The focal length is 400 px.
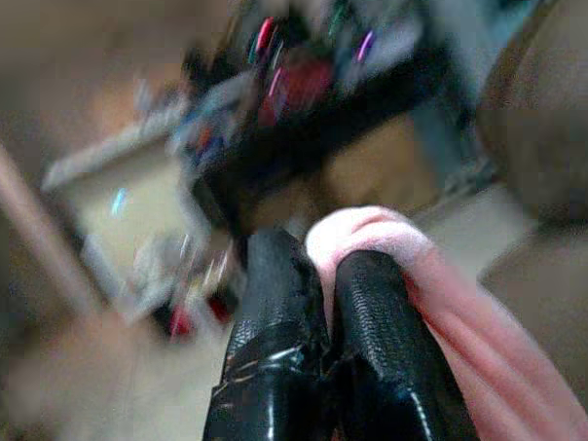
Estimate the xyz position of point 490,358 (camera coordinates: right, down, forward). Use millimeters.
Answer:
(48, 34, 98)

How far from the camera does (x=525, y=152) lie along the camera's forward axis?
0.462 m

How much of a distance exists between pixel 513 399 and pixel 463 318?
23 mm

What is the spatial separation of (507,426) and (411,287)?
42 mm

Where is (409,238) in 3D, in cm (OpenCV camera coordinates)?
(2.7, 0.4, 9.4)

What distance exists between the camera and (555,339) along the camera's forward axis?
33.2 centimetres

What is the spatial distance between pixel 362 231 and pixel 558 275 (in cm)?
39.6

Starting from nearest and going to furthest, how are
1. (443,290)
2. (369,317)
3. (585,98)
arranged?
(369,317) → (443,290) → (585,98)

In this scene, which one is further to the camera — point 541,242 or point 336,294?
point 541,242

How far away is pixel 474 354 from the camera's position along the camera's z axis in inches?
3.88

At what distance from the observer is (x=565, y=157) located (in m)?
0.444

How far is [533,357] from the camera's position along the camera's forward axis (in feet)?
0.335

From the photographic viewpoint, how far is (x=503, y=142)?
0.478 meters

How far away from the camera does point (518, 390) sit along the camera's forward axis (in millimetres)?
98

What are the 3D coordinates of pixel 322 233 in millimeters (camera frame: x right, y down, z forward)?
(7, 3, 93)

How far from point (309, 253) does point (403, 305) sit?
0.024 metres

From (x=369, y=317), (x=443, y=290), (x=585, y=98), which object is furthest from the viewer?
(x=585, y=98)

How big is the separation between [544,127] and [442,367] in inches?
19.03

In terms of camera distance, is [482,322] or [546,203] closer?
[482,322]

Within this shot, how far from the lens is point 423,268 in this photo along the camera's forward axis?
9.5 centimetres

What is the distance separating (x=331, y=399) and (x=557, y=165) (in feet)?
1.619

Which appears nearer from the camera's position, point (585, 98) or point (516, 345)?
point (516, 345)

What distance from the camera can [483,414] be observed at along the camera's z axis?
0.098 meters
